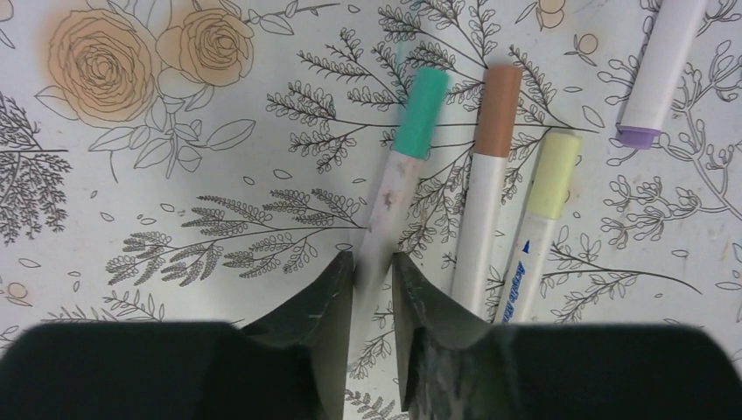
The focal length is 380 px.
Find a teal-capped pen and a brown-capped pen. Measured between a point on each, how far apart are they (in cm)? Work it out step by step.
Teal-capped pen: pixel (421, 115), depth ≈ 13.1 cm
Brown-capped pen: pixel (500, 100), depth ≈ 13.0 cm
Difference across the image ≈ 2.7 cm
Depth difference = 13.1 − 13.0 = 0.1 cm
Straight-line distance = √(difference across the image² + depth difference²) = √(2.7² + 0.1²) = 2.7 cm
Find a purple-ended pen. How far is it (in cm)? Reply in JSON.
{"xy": [656, 79], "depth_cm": 13.0}
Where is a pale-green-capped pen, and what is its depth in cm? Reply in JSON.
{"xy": [556, 175], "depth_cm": 13.6}
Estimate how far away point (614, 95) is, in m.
0.137
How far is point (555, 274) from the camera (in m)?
0.155
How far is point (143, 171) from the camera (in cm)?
14.4
